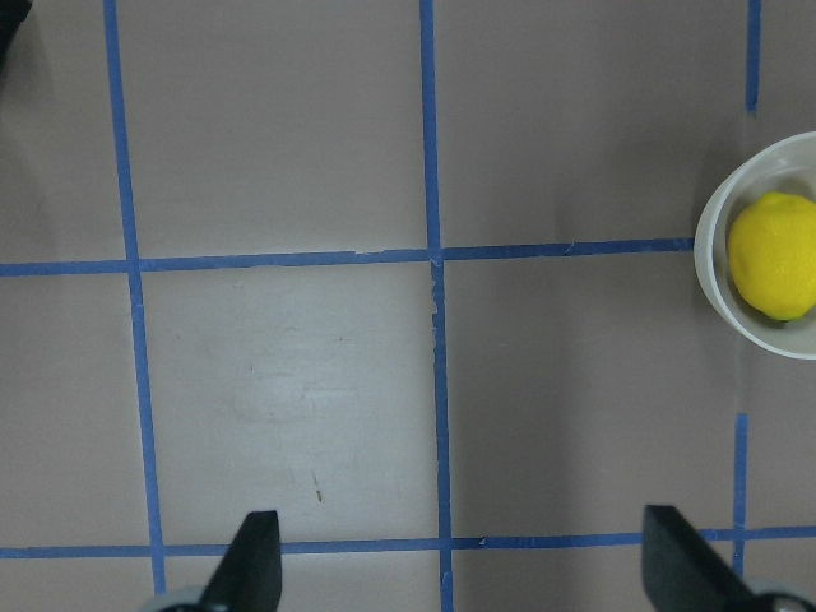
Q: Next target the bowl located at 712,276: what gripper-frame move gets the fingertips there, in cm?
A: 18.5 right; 5.2 up; 24.1 forward
